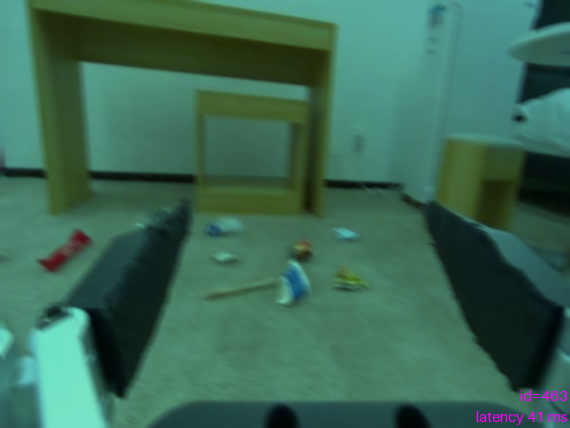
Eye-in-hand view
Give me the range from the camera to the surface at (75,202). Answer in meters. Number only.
1.50

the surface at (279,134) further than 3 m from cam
No

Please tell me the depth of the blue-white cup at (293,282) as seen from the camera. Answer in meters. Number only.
0.90

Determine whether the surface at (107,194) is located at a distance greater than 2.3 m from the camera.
No

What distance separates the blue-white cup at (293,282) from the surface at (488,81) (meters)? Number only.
1.67

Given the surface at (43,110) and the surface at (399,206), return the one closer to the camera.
surface at (43,110)

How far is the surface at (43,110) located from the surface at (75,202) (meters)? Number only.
0.40

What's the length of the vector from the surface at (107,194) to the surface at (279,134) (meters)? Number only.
1.15

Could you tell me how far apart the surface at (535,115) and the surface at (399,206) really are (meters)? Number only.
1.36

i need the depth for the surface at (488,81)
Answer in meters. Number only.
1.73

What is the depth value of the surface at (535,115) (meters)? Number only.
2.26

